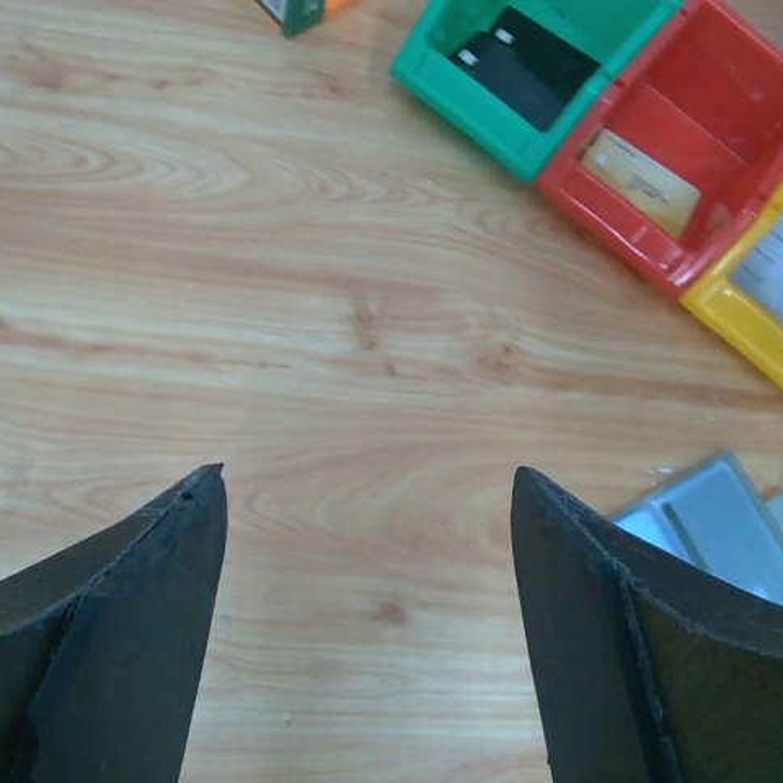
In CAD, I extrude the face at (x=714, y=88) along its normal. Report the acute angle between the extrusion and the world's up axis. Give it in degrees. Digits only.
90

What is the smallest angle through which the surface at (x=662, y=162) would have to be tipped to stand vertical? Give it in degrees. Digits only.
84

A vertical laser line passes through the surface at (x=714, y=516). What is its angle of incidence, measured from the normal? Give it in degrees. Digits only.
1

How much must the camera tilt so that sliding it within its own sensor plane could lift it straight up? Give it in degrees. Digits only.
67

